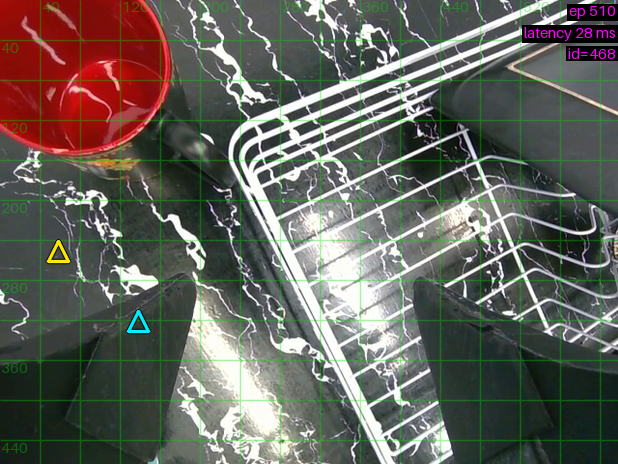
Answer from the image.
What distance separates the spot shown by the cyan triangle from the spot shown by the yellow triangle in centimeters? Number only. 25.5
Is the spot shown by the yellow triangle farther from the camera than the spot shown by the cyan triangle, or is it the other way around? spot shown by the yellow triangle
